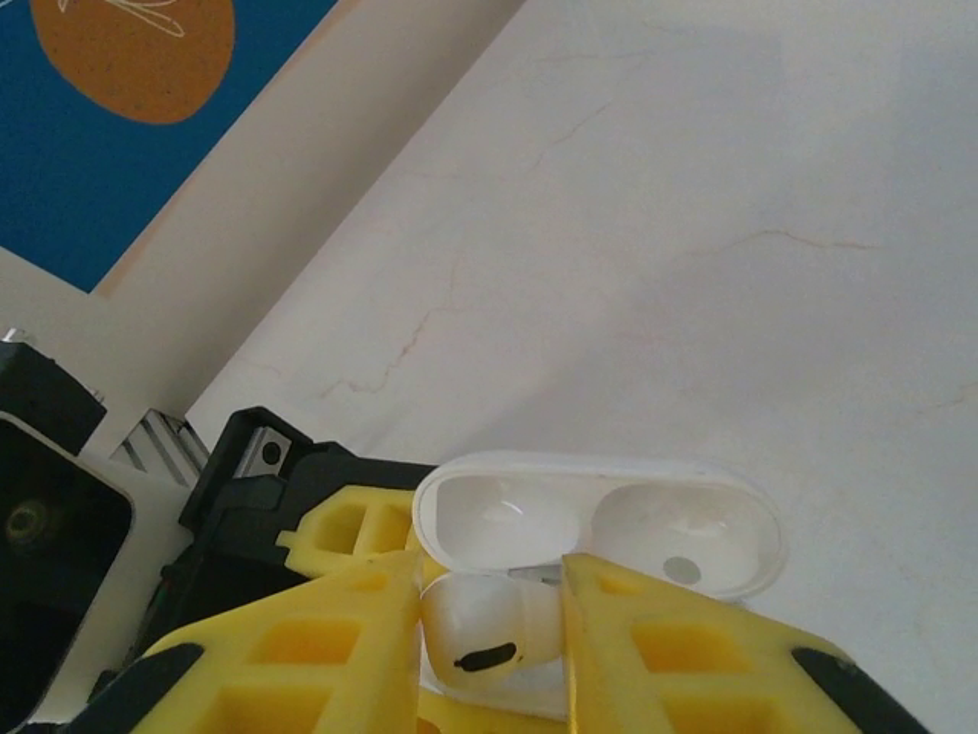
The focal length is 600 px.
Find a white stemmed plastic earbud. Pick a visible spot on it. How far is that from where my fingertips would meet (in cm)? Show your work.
Where the fingertips would meet: pixel (494, 582), depth ≈ 9.4 cm
White stemmed plastic earbud: pixel (491, 626), depth ≈ 8.3 cm
Forward = object depth − fingertip depth = 8.3 − 9.4 = -1.1 cm
Right of the fingertips ≈ -0.1 cm
Down from the fingertips ≈ 0.2 cm
Distance = √(forward² + right² + down²) = √((-1.1)² + (-0.1)² + 0.2²) = 1.1 cm
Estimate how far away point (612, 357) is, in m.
0.426
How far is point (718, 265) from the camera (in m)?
0.418
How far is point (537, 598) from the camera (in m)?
0.087
